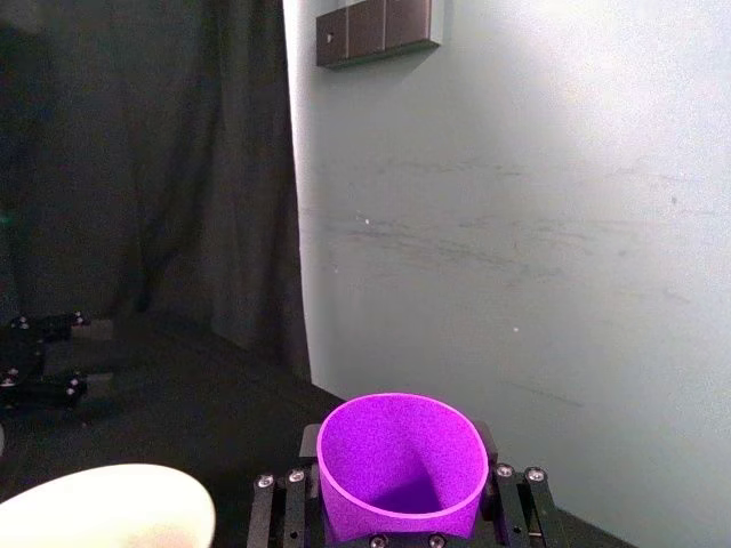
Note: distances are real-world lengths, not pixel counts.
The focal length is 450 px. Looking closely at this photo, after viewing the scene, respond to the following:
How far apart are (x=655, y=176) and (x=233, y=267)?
741mm

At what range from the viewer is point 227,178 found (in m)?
0.896

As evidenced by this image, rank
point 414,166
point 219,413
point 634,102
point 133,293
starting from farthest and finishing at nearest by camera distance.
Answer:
point 133,293 > point 414,166 > point 634,102 > point 219,413

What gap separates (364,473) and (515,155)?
590 millimetres

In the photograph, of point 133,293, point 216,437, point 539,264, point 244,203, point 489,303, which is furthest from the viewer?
point 244,203

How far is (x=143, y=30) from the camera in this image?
29.95 inches

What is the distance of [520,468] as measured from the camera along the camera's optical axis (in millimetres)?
728

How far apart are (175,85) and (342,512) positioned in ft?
2.836

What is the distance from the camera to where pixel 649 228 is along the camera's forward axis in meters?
0.549

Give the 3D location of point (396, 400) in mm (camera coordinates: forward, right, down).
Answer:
(156, 11, 44)

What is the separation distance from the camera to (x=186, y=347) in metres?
0.687

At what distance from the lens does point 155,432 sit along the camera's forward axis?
18.87 inches

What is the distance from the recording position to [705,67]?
49.2 centimetres

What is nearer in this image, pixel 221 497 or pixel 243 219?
pixel 221 497

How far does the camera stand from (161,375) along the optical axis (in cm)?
59.8

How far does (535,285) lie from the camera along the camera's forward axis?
658 mm

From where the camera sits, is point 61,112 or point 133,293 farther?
point 133,293

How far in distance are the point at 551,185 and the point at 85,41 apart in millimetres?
756

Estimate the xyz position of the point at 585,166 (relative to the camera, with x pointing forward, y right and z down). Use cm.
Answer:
(58.8, 29.0, -14.3)

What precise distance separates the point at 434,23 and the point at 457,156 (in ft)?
0.684

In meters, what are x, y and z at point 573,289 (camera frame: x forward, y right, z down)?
(0.621, 0.290, 0.020)

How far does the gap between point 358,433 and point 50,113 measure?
804 millimetres
